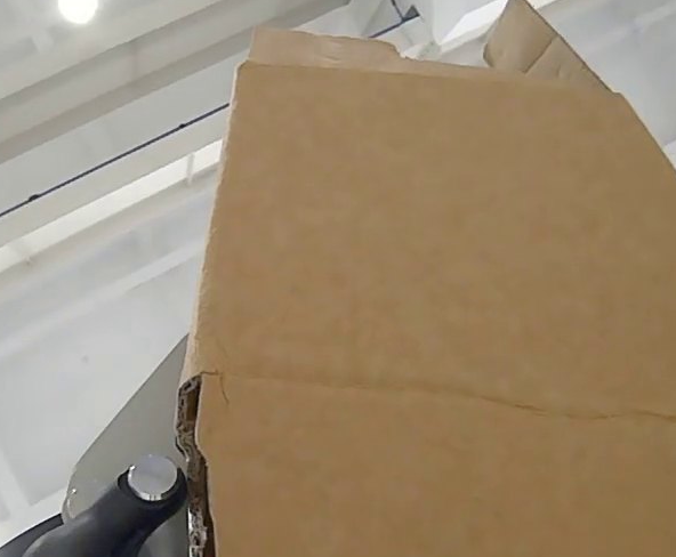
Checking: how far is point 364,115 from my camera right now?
In camera coordinates, point 364,115 has a depth of 10.2 cm.
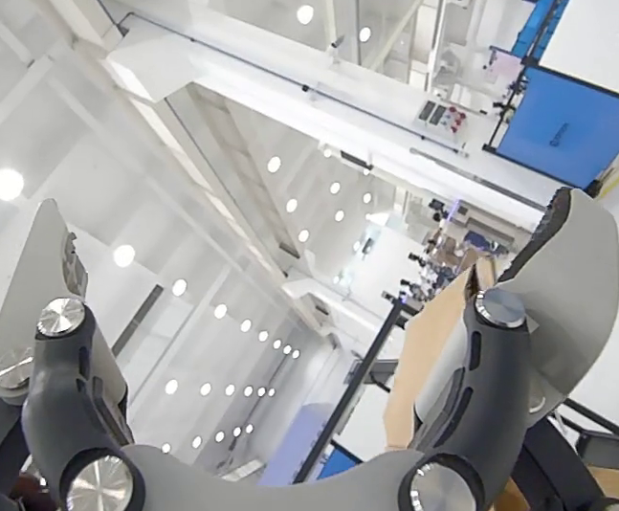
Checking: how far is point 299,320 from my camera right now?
In camera coordinates, point 299,320 has a depth of 709.5 cm.
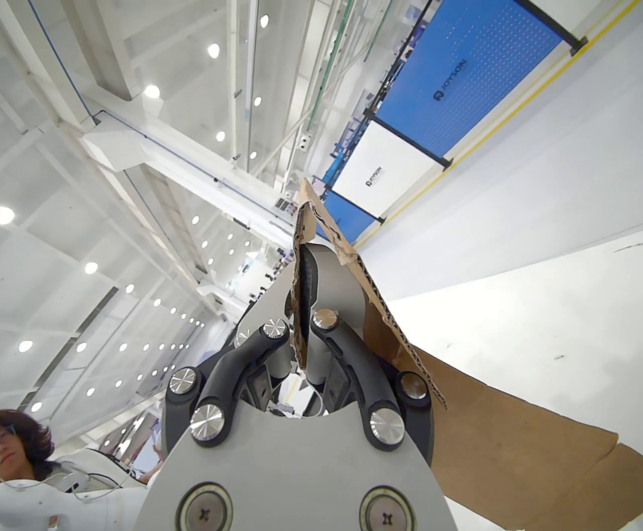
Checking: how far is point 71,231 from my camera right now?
In camera coordinates, point 71,231 has a depth of 304.8 cm.
